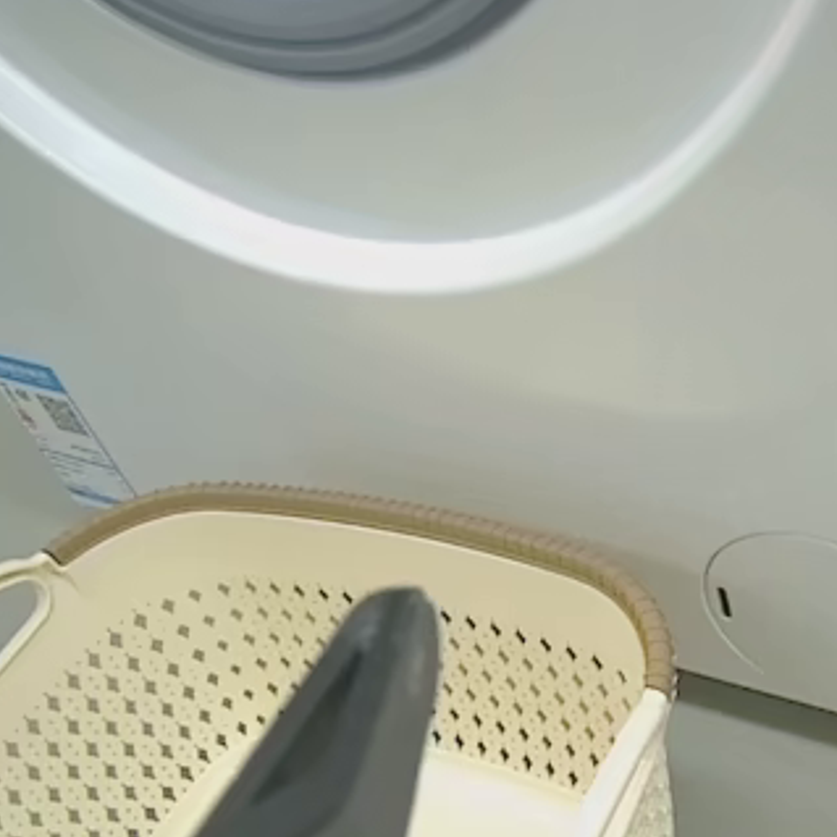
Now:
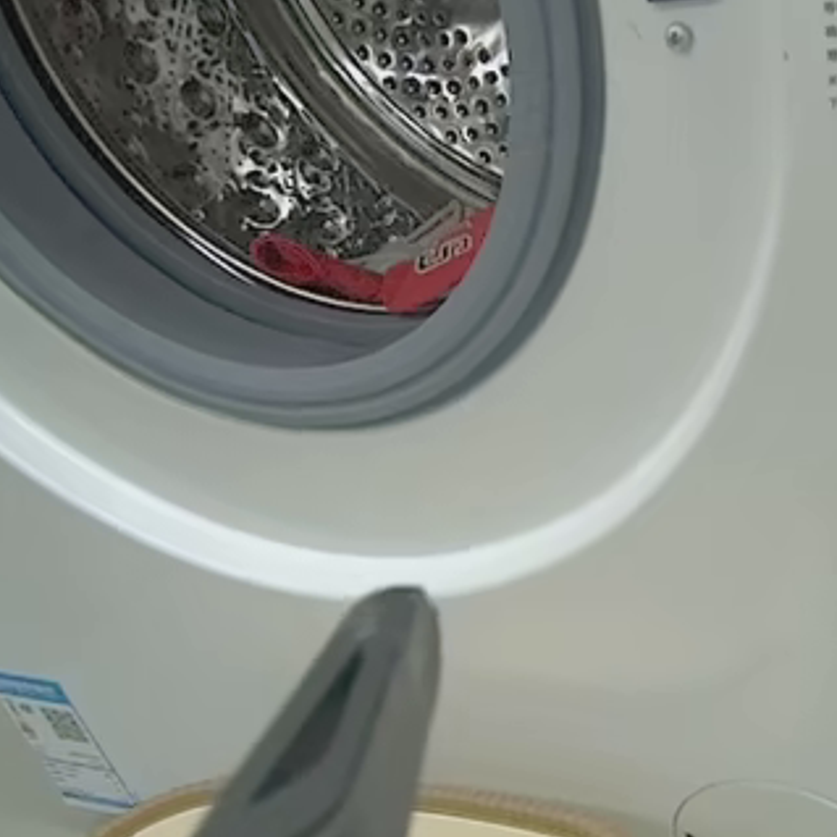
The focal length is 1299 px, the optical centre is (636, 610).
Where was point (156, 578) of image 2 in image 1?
[140, 252]
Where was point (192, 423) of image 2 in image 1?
[175, 64]
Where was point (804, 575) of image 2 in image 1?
out of view
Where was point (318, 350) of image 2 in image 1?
out of view
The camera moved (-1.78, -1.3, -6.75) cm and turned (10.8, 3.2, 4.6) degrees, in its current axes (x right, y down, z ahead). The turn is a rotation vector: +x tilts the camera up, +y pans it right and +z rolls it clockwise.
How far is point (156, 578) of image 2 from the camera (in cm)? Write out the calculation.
Same point in image 1: (140, 252)
Lens distortion: small
Corrected for the turn = (140, 252) rotated by (-10.8, -3.2, -4.6) degrees = (54, 543)
Shift in x = 54 - 156 = -102 px
Pixels from centre = 54 - 636 = -582 px
Depth = (focal length · move right - pixels from centre · move ahead) / shift = (1299 · (-1.78) - (-582) · (-6.75)) / (-102) = (-2312.22 - 3928.5) / (-102) = -6240.72 / (-102) = 61.2 cm
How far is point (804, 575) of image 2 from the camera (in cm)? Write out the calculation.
Same point in image 1: out of view, so can't triangulate
Depth by eye ≈ 47.3 cm
